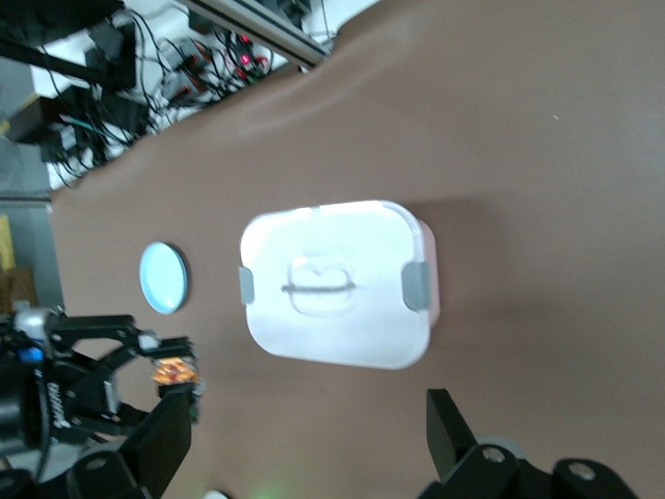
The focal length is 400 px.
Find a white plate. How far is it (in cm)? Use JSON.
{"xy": [162, 270], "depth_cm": 106.9}
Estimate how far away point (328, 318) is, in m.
0.619
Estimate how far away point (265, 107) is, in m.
0.847
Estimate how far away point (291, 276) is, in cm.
64.9
